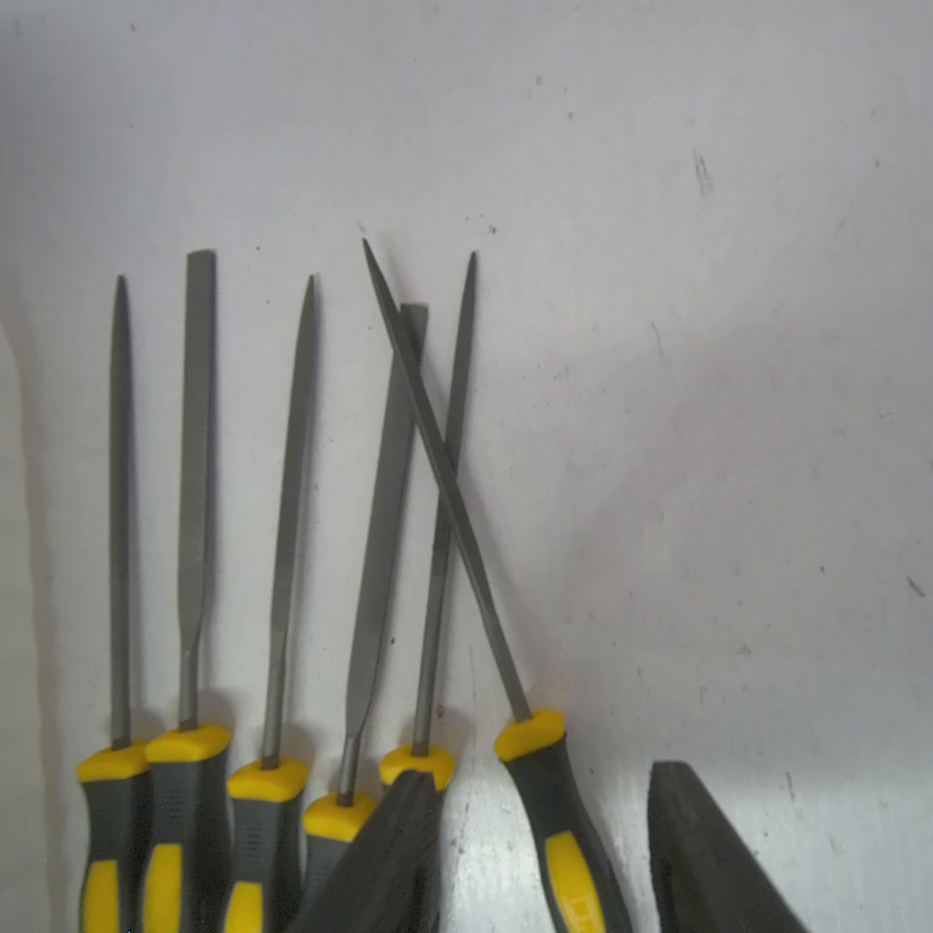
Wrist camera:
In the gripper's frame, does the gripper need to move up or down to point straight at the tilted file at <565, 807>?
down
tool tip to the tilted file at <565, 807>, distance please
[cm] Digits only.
3.3
